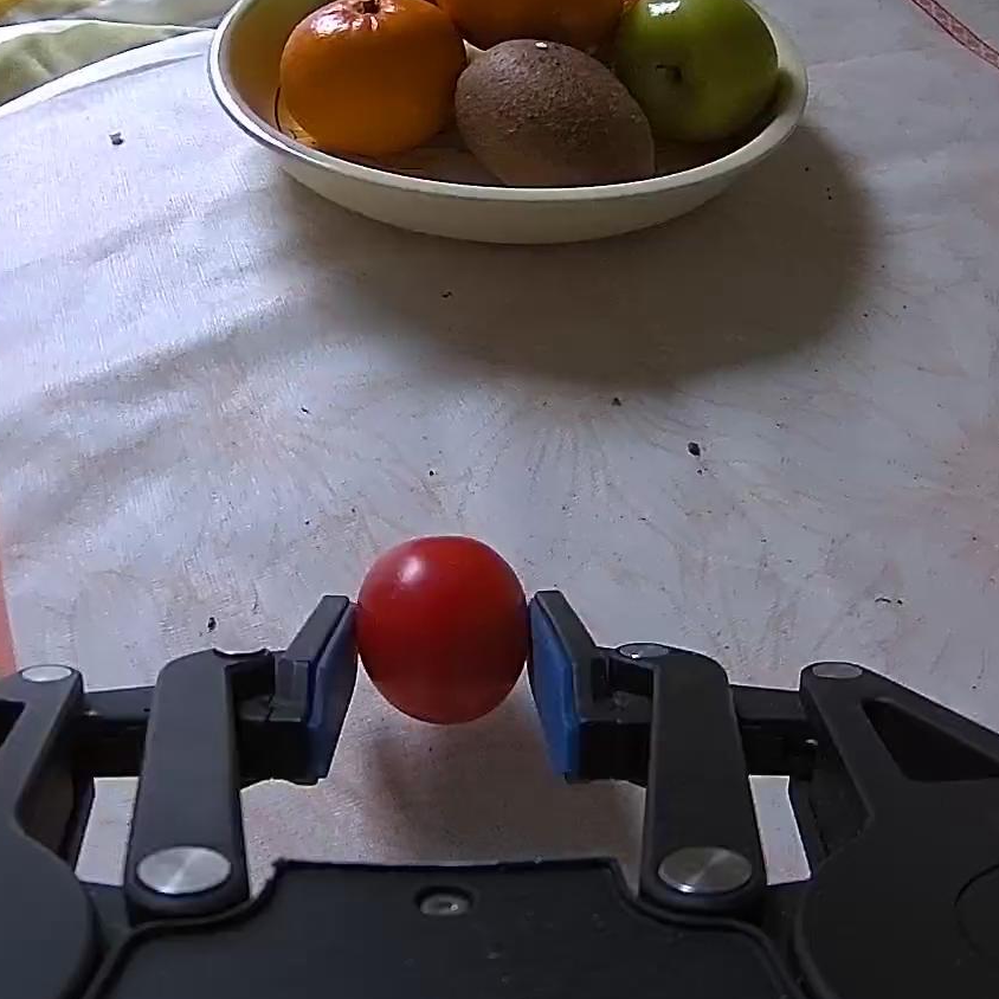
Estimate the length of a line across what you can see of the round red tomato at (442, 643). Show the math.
True span ≈ 3.2 cm
Opposite edges: (442, 536), (442, 723)
Span in pixels = 723 − 536 = 187 px
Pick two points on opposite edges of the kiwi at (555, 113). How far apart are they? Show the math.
True span ≈ 5.2 cm
Opposite edges: (456, 113), (642, 113)
Span in pixels = 642 − 456 = 186 px
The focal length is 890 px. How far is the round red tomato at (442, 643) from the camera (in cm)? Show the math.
Depth = focal length × true span / span in pixels = 890 × 3.2 / 187 = 15.2 cm
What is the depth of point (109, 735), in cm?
9.5
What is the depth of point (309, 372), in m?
0.227
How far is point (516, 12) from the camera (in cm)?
25.0
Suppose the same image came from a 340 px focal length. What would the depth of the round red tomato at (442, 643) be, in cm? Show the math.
Depth = focal length × true span / span in pixels = 340 × 3.2 / 187 = 5.8 cm
